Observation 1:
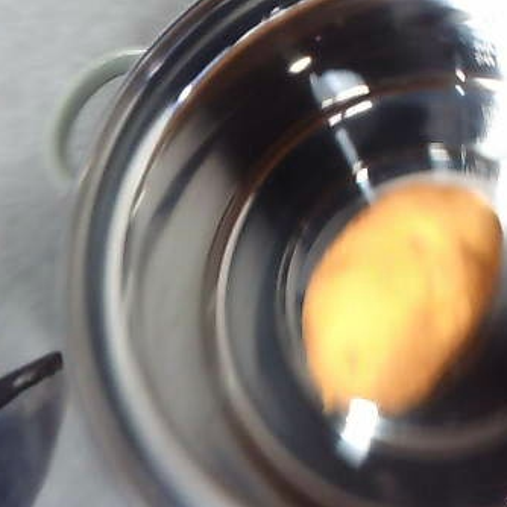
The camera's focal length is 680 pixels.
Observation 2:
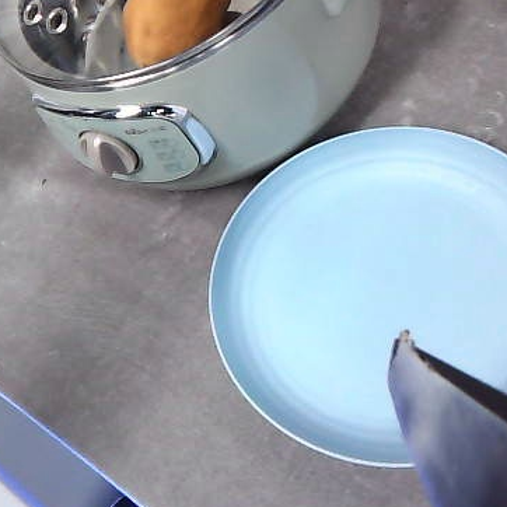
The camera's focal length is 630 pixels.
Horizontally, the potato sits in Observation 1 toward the right.
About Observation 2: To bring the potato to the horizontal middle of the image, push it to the right.
